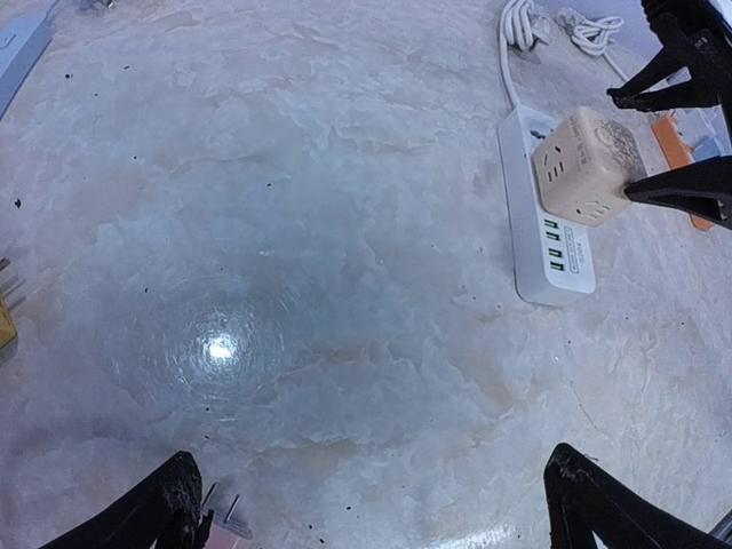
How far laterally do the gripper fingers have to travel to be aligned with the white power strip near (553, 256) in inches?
Probably 4.7 in right.

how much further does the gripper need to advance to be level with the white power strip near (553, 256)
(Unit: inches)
6.3 in more.

